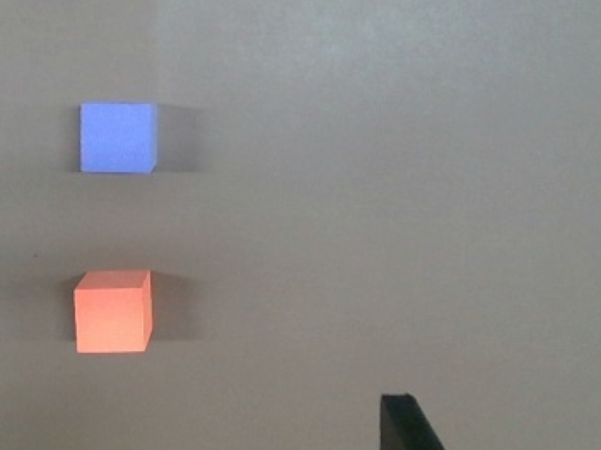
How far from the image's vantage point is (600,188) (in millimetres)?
670

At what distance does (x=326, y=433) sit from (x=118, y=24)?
460 mm

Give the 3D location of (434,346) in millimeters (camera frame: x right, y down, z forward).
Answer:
(132, 121, 693)

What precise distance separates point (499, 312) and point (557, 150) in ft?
0.56

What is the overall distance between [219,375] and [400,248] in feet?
0.73

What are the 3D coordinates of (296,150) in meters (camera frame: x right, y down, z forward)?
(-0.005, -0.071, 0.633)

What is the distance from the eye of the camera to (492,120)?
0.64 metres

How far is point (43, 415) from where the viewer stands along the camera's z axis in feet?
2.20

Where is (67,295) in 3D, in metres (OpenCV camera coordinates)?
(-0.232, 0.071, 0.645)

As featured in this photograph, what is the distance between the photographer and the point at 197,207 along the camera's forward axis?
2.088 feet

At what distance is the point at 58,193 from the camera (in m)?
0.62

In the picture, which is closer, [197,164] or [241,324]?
[197,164]

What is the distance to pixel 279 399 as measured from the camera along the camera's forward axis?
2.268 ft

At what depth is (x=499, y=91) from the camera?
639 millimetres

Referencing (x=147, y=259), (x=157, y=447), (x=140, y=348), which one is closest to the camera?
(x=140, y=348)

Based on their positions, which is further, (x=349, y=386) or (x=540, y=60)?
(x=349, y=386)

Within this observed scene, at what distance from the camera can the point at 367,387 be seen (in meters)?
0.70

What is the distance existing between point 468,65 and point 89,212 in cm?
38.8

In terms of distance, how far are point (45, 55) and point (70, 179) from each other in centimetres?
12.1

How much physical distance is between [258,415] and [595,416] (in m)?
0.34

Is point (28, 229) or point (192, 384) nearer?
point (28, 229)

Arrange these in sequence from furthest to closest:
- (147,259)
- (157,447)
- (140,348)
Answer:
(157,447), (147,259), (140,348)

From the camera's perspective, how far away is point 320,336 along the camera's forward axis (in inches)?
26.75
